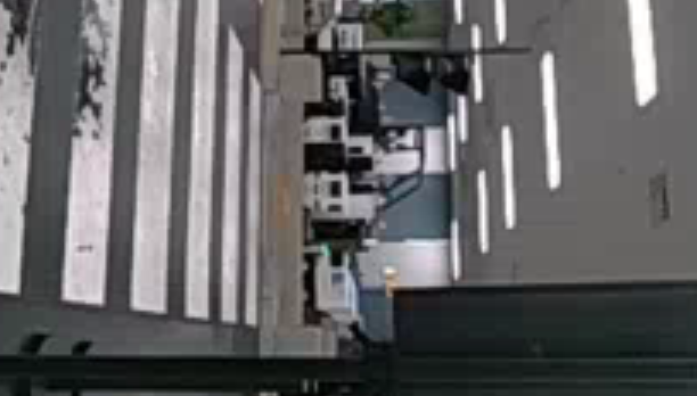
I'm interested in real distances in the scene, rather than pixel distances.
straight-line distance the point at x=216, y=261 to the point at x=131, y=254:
170 cm
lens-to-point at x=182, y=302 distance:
414 cm
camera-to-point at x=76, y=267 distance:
270 cm
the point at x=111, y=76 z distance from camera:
310 cm
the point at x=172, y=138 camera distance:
399 cm
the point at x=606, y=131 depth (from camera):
494 cm
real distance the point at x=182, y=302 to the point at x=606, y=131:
289 cm
